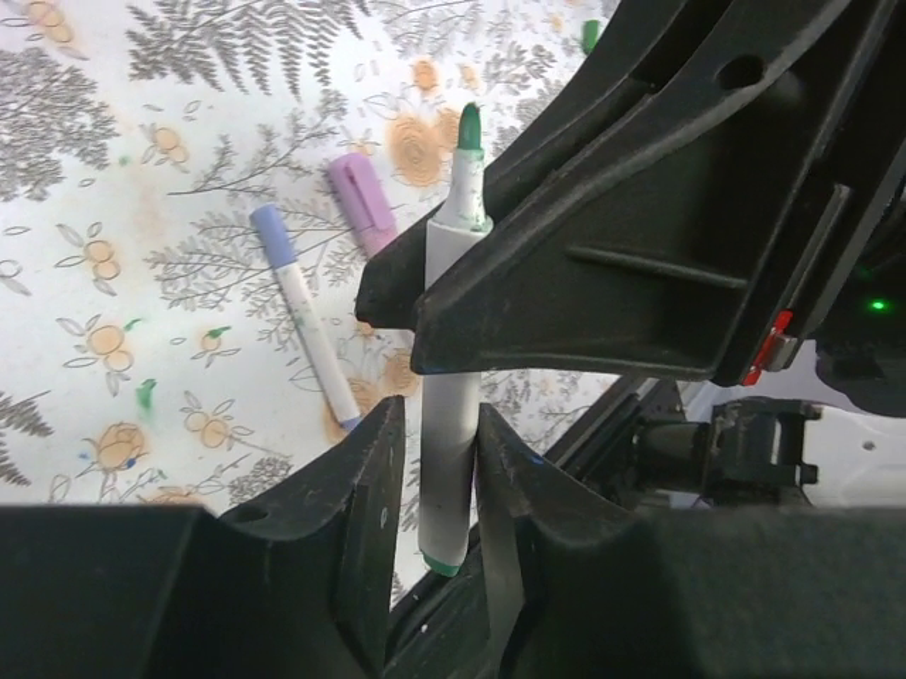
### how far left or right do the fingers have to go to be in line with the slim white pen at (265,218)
Left by 8.5 centimetres

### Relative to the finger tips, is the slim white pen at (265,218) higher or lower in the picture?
Higher

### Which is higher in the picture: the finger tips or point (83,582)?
The finger tips

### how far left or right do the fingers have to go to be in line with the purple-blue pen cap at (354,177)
Left by 4.7 centimetres

